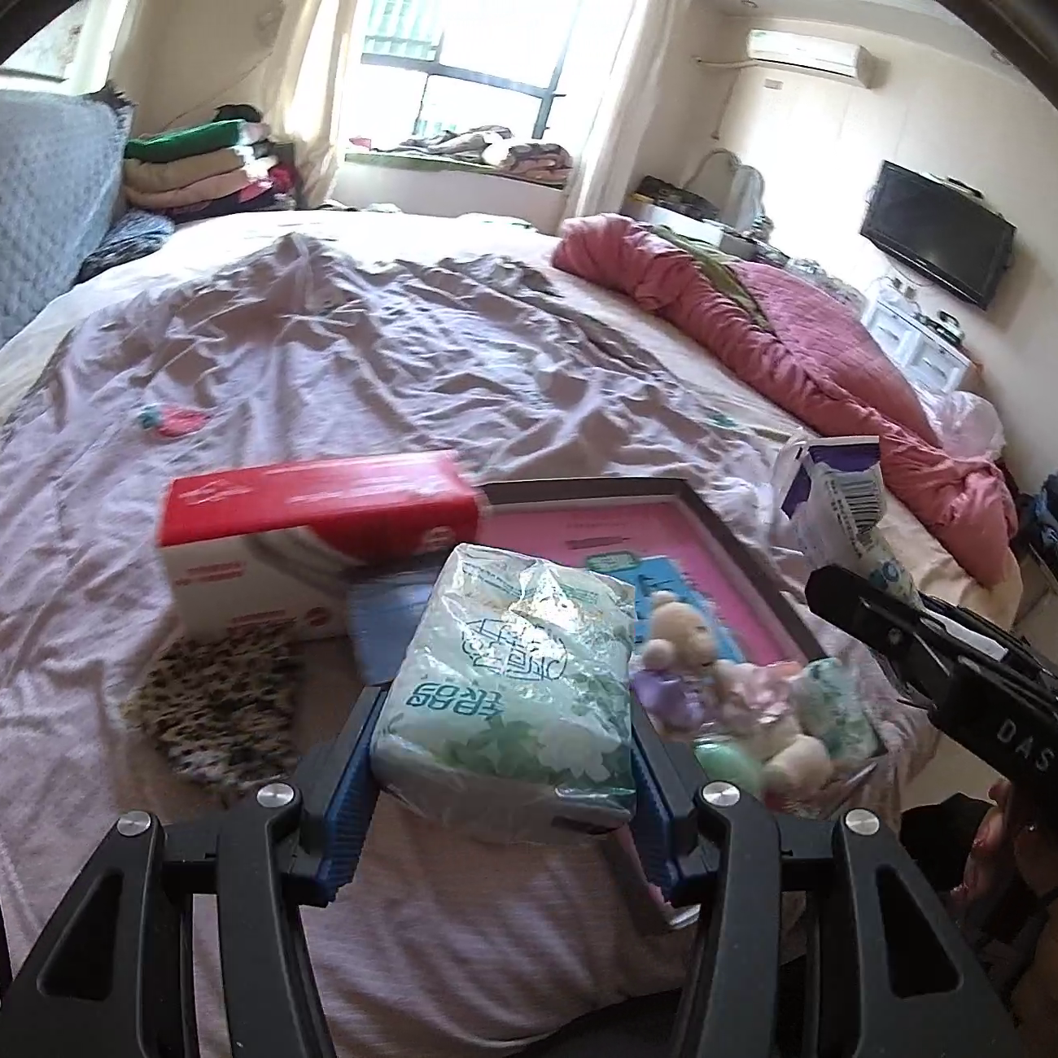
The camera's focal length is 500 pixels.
Moving the green-and-white tissue pack over to the red-and-white box at x=259, y=545 requires a horizontal shift in the frame to the left.
Toward the green-and-white tissue pack, the red-and-white box at x=259, y=545 must move in the image in this vertical direction: down.
the green-and-white tissue pack is the destination; in depth from the camera, the red-and-white box at x=259, y=545 goes closer
